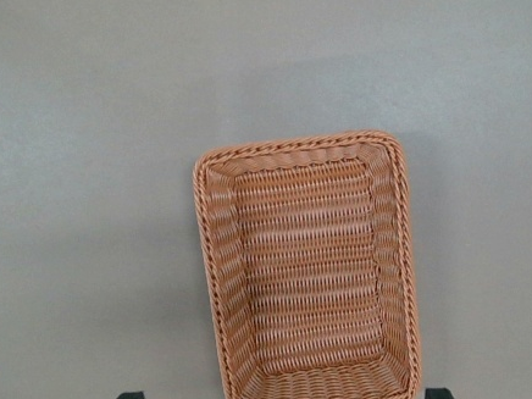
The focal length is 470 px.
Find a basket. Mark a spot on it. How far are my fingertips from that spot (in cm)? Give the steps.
Where the fingertips would meet: at (286, 398), depth: about 16.4 cm
Basket: at (309, 273), depth: about 60.8 cm
Forward = object depth - fingertip depth = 60.8 - 16.4 = 44.4 cm
Right of the fingertips: about 0.0 cm
Down from the fingertips: about 0.1 cm
Distance = sqrt(forward^2 + right^2 + down^2) = sqrt(44.4^2 + 0.0^2 + 0.1^2) = 44.4 cm
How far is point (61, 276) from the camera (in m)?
0.615
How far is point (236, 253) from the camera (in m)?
0.598
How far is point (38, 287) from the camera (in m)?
0.618
